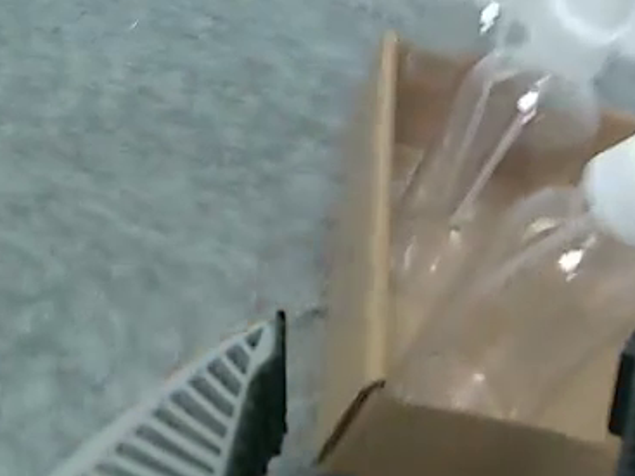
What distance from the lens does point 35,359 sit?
21.2 cm

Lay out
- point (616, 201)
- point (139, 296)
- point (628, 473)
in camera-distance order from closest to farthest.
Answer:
point (628, 473)
point (616, 201)
point (139, 296)

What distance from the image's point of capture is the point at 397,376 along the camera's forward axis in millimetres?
232

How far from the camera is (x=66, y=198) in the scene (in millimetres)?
242

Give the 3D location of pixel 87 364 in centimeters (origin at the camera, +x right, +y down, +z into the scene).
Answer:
(-6.0, 3.3, 21.4)

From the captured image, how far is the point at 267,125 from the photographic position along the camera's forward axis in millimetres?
278

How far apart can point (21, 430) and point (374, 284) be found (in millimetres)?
94

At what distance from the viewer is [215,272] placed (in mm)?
238

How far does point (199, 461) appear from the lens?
0.09 m

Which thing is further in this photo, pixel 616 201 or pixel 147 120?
pixel 147 120

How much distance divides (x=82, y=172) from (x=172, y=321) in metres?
0.06

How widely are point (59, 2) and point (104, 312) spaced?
13.1 cm

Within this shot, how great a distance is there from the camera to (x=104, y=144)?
25.7 centimetres

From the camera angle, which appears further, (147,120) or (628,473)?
(147,120)

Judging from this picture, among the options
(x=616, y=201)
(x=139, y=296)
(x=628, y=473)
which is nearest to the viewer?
(x=628, y=473)

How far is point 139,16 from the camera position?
296 millimetres

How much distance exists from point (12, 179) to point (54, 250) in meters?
0.03

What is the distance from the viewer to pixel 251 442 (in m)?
0.10

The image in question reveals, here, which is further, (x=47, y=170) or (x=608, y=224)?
(x=47, y=170)

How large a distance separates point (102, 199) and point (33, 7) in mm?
90

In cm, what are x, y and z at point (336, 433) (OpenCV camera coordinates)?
(0.5, 4.9, 19.7)

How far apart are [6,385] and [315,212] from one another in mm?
105

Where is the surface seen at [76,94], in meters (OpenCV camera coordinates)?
(-0.080, -0.048, 0.267)
